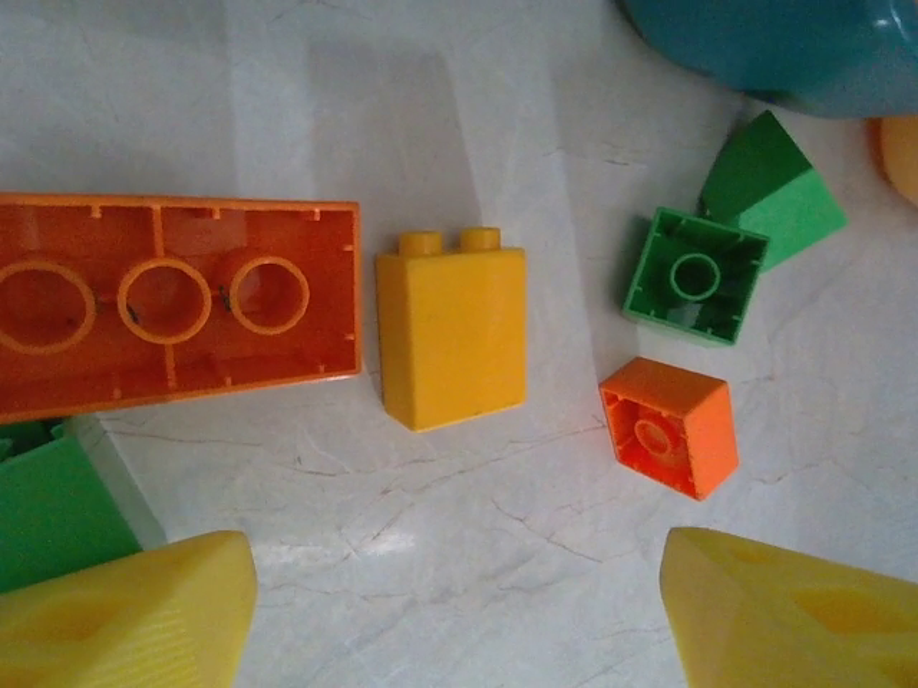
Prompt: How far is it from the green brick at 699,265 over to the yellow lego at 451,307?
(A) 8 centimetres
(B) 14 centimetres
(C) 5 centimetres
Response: A

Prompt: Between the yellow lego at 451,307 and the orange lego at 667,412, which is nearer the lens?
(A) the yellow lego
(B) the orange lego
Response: A

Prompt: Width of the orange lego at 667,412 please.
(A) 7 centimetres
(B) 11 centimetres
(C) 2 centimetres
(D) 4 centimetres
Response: D

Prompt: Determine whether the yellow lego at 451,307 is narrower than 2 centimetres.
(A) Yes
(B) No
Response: B

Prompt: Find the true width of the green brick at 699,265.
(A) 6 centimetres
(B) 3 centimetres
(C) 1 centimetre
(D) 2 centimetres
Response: B

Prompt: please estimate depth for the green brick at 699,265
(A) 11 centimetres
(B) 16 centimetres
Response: B

